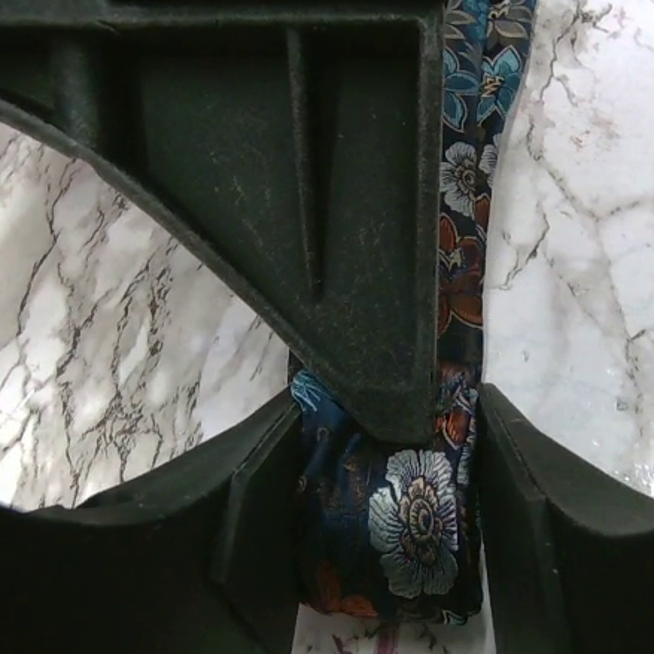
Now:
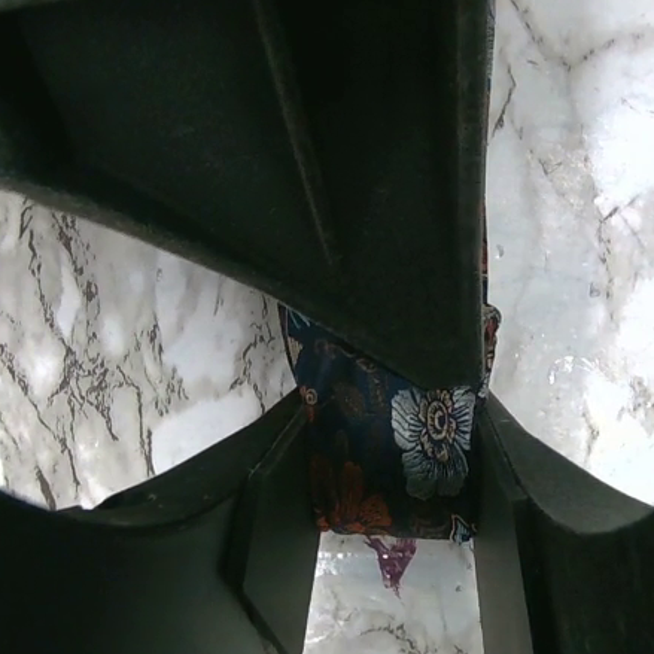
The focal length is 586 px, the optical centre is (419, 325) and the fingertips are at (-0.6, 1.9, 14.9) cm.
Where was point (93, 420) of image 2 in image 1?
[110, 461]
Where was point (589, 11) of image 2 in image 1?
[615, 181]
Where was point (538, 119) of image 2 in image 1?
[568, 254]
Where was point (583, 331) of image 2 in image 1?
[609, 444]
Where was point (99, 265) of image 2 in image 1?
[170, 328]
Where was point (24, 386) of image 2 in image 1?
[68, 420]
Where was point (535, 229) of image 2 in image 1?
[562, 341]
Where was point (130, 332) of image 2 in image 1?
[174, 386]
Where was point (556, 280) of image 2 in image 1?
[581, 390]
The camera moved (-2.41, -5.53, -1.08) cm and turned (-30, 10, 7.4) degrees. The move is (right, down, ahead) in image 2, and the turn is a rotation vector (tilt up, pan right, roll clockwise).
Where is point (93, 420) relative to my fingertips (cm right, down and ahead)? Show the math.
Same point in image 1: (110, 461)
Lens distortion: small
Without the rotation = (110, 461) rotated by (30, -10, -7.4) degrees = (-34, 196)
Disparity in y = 196 − 420 = -224 px
Pixels from centre = 196 − 325 = -129 px
Depth = (focal length × move down − pixels from centre × move ahead) ÷ disparity = (586 × (-5.53) − (-129) × (-1.08)) ÷ (-224) = (-3240.58 − 139.32) ÷ (-224) = -3379.9 ÷ (-224) = 15.1 cm
Right of the camera = (x − centre x) × depth ÷ focal length = (93 − 419) × 15.1 ÷ 586 = -8.4 cm
Down from the camera = (y − centre y) × depth ÷ focal length = (420 − 325) × 15.1 ÷ 586 = 2.4 cm
From the fingertips = (right, down, depth) − fingertips = (-8.4, 2.4, 15.1) − (-0.6, 1.9, 14.9) = (-7.8, 0.5, 0.2) cm
Between the fingers? no
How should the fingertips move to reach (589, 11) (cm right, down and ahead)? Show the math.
Same point in image 1: (615, 181)
Lens distortion: small
Without the rotation = (615, 181) rotated by (30, -10, -7.4) degrees = (502, -246)
Disparity in y = -246 − 11 = -257 px
Pixels from centre = -246 − 325 = -571 px
Depth = (focal length × move down − pixels from centre × move ahead) ÷ disparity = (586 × (-5.53) − (-571) × (-1.08)) ÷ (-257) = (-3240.58 − 616.68) ÷ (-257) = -3857.26 ÷ (-257) = 15.0 cm
Right of the camera ≈ 4.4 cm
Down from the camera ≈ -8.2 cm
From the fingertips = (right, down, depth) − fingertips = (4.4, -8.2, 15.0) − (-0.6, 1.9, 14.9) = (5.0, -10.1, 0.1) cm
Between the fingers? no
